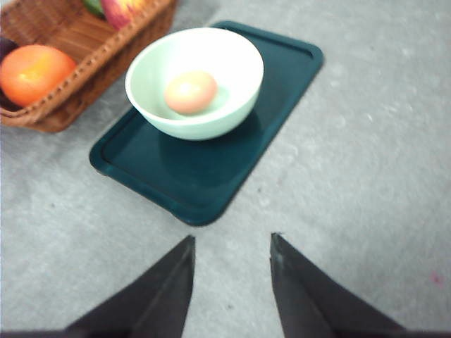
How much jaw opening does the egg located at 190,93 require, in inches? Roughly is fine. 2 inches
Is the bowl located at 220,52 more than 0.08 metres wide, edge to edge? Yes
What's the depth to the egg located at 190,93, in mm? 329 millimetres
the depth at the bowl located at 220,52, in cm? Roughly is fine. 35 centimetres
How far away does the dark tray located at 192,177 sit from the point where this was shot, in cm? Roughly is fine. 32 centimetres
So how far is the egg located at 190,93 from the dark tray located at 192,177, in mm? 88 millimetres
